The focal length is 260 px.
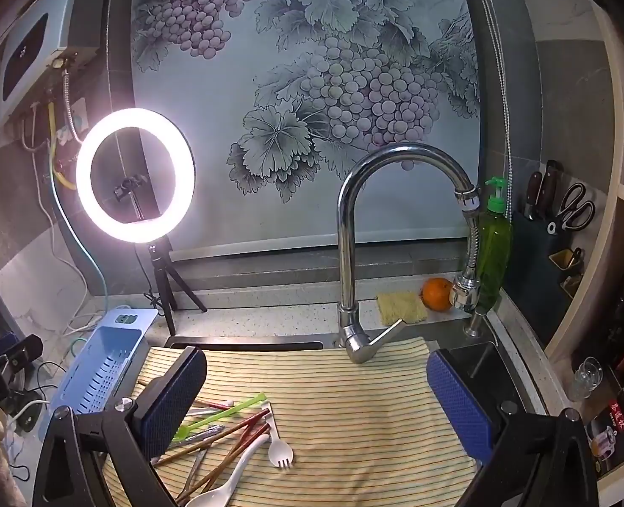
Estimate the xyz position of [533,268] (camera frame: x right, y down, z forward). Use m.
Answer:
(0.428, 0.019, 0.371)

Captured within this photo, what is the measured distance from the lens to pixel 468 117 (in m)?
0.42

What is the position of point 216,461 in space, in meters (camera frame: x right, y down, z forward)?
(-0.128, 0.268, 0.245)

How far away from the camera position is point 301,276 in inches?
21.61

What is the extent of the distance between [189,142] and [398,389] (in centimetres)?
58.5

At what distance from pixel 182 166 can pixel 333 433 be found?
44.9 centimetres

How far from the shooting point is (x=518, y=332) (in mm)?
365

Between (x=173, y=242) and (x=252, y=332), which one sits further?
(x=173, y=242)

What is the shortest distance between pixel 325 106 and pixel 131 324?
22.71 inches

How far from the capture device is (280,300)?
566 mm

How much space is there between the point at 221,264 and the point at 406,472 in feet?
1.81

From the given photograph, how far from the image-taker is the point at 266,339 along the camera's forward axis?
0.49 meters

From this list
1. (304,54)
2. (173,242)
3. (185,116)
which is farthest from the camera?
(173,242)

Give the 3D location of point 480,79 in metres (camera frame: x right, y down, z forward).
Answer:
(0.348, -0.376, 0.373)

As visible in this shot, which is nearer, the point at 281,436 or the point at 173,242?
the point at 281,436

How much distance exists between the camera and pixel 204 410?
1.024ft

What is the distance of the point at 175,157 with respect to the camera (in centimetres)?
35.9

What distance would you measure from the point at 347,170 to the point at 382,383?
0.39 metres

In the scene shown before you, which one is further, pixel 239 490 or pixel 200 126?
pixel 200 126

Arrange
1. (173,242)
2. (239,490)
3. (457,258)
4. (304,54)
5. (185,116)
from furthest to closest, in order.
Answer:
(173,242)
(457,258)
(185,116)
(304,54)
(239,490)

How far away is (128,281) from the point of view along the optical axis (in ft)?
1.89

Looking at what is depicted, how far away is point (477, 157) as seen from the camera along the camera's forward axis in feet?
1.51

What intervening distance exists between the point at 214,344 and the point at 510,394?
563 mm
